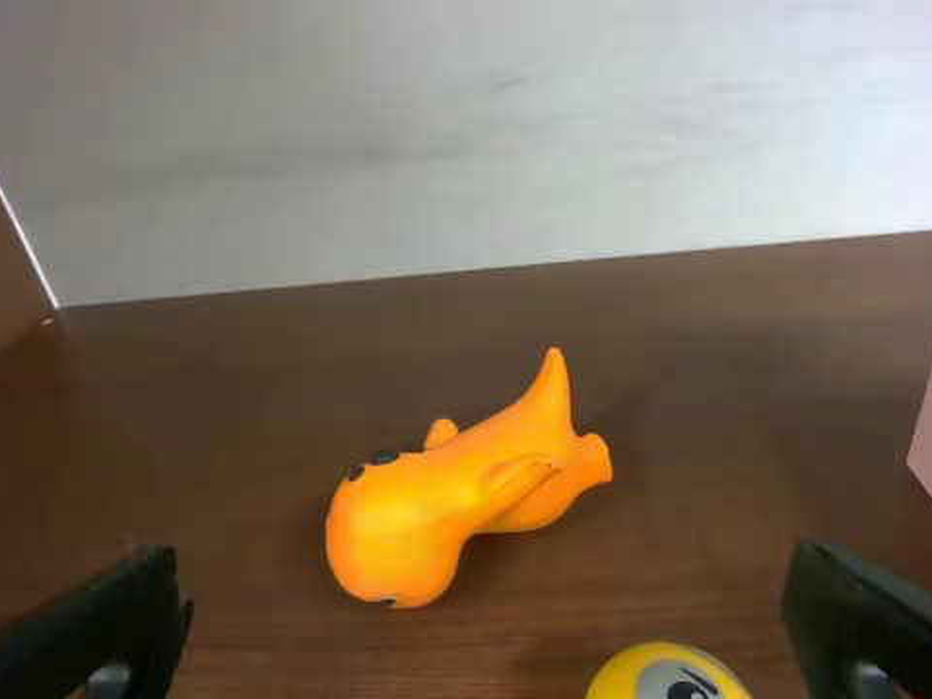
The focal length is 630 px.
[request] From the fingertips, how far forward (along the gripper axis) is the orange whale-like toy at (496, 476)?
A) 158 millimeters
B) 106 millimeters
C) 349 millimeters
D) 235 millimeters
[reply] A) 158 millimeters
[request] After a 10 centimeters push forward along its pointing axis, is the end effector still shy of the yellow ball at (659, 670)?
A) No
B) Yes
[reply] A) No
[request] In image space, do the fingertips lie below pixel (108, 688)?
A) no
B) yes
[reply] A) no
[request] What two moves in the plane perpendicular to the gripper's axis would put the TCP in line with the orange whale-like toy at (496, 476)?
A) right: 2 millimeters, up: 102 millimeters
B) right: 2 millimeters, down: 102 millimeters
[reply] B) right: 2 millimeters, down: 102 millimeters
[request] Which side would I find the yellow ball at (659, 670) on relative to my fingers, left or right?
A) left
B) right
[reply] B) right
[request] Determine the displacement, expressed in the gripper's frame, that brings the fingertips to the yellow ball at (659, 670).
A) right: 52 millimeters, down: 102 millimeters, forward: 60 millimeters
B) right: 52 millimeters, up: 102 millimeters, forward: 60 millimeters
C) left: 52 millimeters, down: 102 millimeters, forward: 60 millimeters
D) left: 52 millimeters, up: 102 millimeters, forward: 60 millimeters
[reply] A) right: 52 millimeters, down: 102 millimeters, forward: 60 millimeters
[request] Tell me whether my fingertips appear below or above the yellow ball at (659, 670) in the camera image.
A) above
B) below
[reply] A) above
